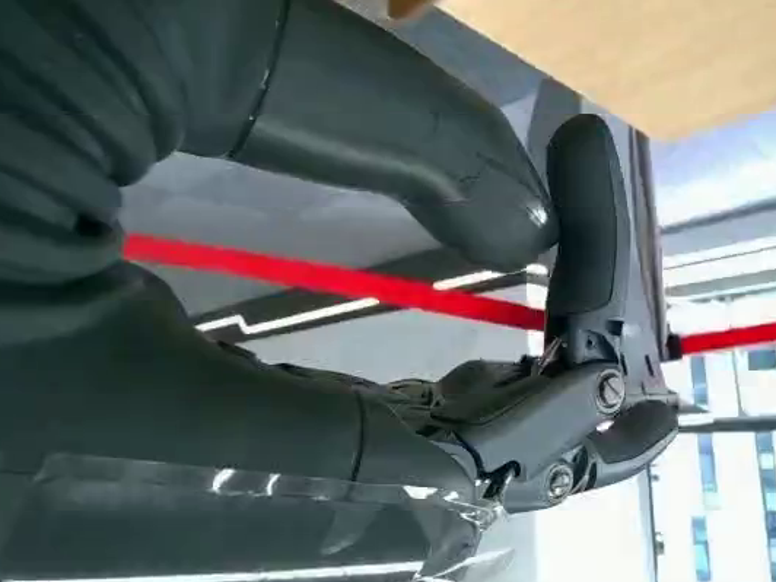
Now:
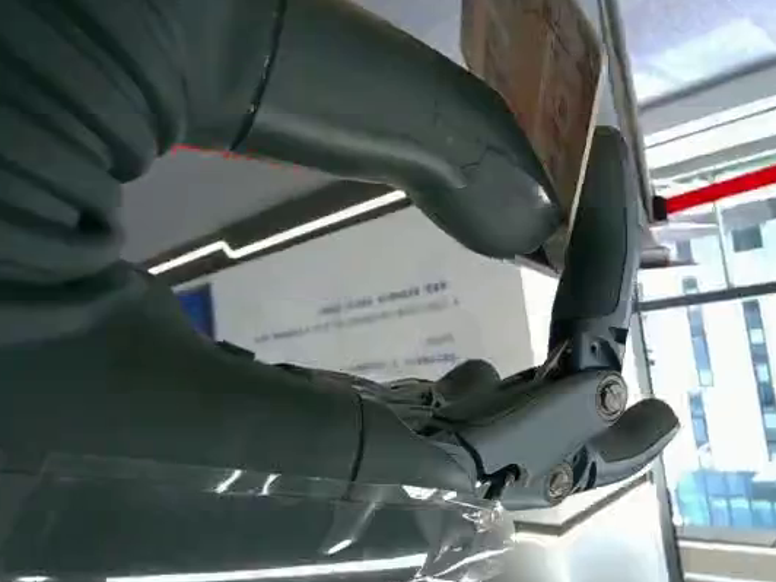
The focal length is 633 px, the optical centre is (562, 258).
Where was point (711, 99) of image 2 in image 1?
[732, 226]
